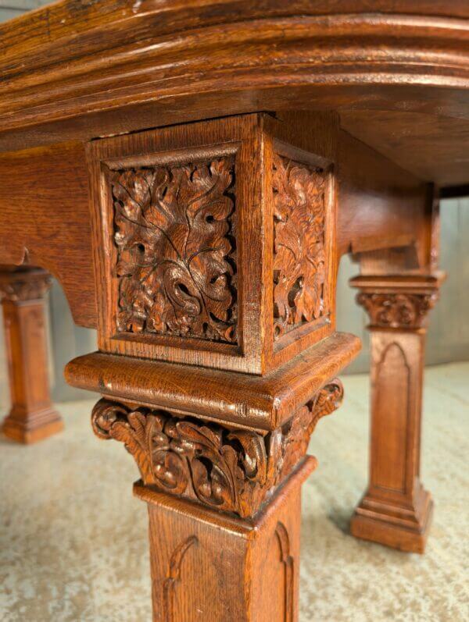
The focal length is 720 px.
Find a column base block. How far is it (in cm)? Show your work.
Pixel: (394, 524)
Edge pixels: (350, 522), (430, 524)
Apparent size = √((430 - 350)² + (524 - 522)²) = 80 px
Physical size ≈ 13.9 cm
Distance = focal length × physical size / apparent size = 720 × 13.9 / 80 = 125.1 cm
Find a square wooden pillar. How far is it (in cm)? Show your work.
Pixel: (395, 410)
Edge pixels: (393, 545), (398, 276)
Apparent size = √((398 - 393)² + (545 - 276)²) = 269 px
Physical size ≈ 47.3 cm
Distance = focal length × physical size / apparent size = 720 × 47.3 / 269 = 126.6 cm
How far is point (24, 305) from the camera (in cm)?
172.7
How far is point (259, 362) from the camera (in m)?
0.597
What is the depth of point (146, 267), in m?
0.641
